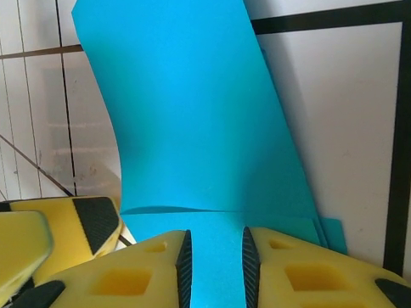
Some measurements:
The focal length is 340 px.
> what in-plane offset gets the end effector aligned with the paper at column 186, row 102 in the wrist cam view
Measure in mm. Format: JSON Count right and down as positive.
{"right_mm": -10, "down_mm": -29}
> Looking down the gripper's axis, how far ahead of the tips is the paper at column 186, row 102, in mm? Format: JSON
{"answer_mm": 35}
